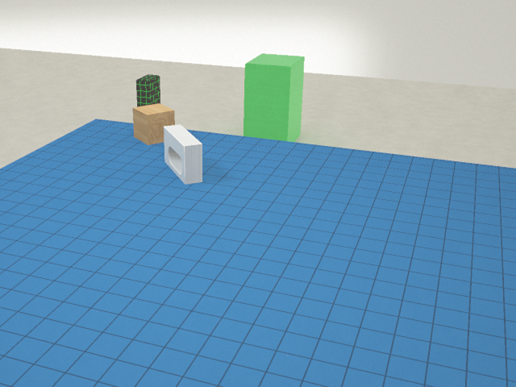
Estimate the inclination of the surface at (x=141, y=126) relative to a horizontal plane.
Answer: 90°.
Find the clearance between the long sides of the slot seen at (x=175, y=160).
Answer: 23 mm.
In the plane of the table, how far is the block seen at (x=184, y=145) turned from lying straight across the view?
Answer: 66°.
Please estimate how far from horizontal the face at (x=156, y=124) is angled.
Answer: 90°.
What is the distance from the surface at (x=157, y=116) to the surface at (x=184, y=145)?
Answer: 153 mm.
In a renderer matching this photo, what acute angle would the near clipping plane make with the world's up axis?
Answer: 23°.
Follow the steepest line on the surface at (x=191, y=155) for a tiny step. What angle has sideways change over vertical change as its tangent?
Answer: 0°.
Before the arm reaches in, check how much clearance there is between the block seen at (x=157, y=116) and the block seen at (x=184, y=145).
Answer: 71 mm.
